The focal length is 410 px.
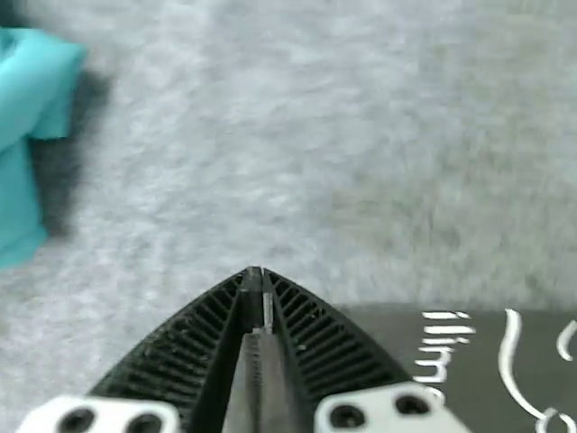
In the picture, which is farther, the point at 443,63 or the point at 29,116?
the point at 443,63

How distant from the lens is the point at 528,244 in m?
0.17

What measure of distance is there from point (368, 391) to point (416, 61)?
0.13m

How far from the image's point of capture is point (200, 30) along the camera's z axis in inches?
6.29

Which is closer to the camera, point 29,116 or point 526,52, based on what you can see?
point 29,116

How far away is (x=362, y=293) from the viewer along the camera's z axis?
17.6cm

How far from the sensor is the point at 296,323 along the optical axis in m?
0.10

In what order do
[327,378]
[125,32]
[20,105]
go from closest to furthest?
[327,378]
[20,105]
[125,32]

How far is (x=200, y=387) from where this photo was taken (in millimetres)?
81

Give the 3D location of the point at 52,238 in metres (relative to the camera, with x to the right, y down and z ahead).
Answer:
(-0.093, 0.011, 0.170)

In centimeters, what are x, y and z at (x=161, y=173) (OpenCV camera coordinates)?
(-4.7, -1.5, 16.7)

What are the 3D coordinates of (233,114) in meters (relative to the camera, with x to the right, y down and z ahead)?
(-0.018, -0.039, 0.165)

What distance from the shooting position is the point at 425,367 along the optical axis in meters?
0.16

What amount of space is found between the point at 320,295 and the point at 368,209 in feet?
0.14

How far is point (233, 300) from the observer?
11.1cm

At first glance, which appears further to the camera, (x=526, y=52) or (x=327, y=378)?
(x=526, y=52)

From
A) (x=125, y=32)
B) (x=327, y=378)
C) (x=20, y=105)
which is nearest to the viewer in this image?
(x=327, y=378)

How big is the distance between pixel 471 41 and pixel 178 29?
11.5 cm

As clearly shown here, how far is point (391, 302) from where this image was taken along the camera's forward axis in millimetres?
176

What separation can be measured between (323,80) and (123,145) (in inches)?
3.31

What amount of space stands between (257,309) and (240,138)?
7.5 cm

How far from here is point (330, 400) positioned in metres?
0.07

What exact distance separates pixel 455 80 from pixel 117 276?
0.16 meters
